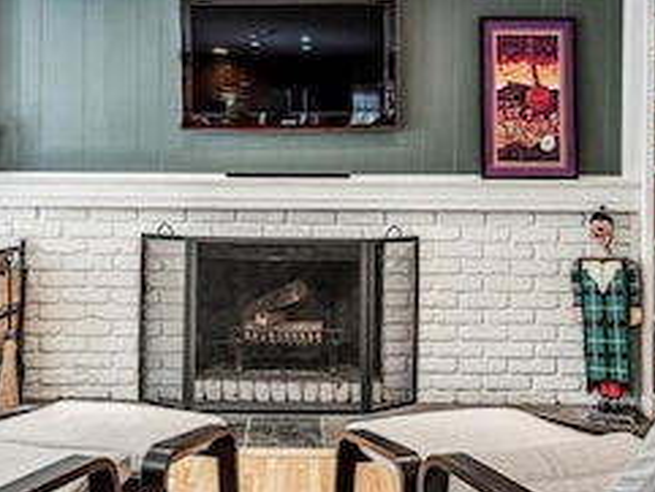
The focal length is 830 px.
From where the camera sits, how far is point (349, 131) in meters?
3.92

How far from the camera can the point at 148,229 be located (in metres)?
3.87

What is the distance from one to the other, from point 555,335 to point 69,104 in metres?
2.56

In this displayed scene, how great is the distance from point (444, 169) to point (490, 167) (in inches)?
8.6

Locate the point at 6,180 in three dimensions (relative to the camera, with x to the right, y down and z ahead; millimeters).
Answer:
(-1484, -308, 3752)

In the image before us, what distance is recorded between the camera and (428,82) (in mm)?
3951

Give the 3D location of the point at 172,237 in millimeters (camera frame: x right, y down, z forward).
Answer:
(-721, -47, 3813)

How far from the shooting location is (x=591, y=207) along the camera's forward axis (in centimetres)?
392

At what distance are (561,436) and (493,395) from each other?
1.70m

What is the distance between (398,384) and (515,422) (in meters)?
1.56

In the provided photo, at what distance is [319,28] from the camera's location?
380 cm

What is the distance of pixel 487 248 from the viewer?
12.9 feet

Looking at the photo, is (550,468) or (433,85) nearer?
(550,468)

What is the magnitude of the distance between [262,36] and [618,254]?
1961 millimetres

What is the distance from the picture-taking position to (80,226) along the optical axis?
3.85 meters

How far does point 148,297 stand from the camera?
3.87 meters

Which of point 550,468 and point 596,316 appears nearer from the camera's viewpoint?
point 550,468

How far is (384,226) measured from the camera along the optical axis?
393 centimetres

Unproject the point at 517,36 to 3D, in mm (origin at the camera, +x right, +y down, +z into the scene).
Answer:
(903, -1005, 3903)

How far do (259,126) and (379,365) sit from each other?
1.25m
